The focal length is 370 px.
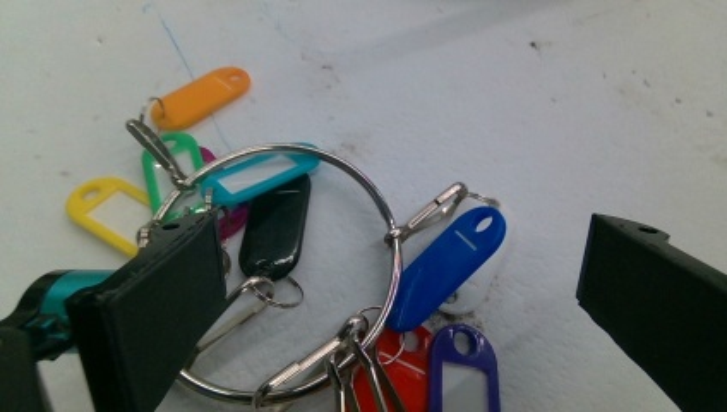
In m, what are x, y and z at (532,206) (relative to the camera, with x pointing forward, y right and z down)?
(0.145, 0.066, 0.000)

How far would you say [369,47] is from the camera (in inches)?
7.74

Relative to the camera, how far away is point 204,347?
0.111 m

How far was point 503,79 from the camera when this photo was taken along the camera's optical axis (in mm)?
186

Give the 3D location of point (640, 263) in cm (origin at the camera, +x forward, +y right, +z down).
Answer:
(7.5, 5.6, 1.2)

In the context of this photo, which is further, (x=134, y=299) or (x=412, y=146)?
(x=412, y=146)

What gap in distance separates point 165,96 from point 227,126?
0.031 meters

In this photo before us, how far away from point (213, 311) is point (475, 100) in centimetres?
14.7

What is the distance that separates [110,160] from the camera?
5.90 inches

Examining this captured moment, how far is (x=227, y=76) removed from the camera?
17.6 cm

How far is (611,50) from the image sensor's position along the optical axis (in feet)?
0.666

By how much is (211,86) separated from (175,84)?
0.065 ft

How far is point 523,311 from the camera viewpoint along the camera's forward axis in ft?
0.401

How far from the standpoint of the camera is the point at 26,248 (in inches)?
5.04

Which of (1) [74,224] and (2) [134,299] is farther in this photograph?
(1) [74,224]

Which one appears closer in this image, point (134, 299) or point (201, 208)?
point (134, 299)

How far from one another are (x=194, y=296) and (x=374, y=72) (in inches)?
5.64

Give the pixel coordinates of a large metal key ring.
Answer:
[388, 210]
